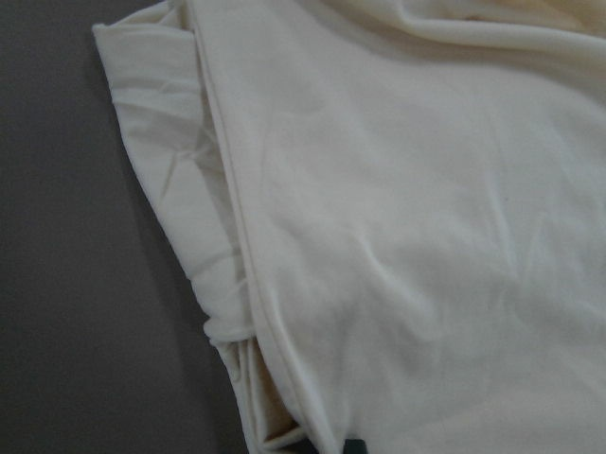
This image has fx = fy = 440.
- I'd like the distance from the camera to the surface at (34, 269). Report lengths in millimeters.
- The surface at (34, 269) sits about 160 mm away.
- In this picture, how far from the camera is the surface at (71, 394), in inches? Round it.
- I'd say 6 in.
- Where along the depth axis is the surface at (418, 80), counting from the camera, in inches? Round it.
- 8 in from the camera.
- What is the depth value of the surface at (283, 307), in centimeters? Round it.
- About 15 cm from the camera.
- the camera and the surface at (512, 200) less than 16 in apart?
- yep
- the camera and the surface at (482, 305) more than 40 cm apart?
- nope
